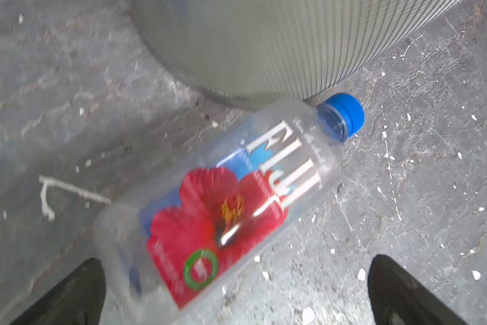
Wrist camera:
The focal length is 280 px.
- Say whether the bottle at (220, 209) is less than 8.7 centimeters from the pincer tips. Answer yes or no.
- yes
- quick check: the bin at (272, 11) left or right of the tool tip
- right
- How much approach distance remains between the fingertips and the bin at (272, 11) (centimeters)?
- 7.0 centimeters
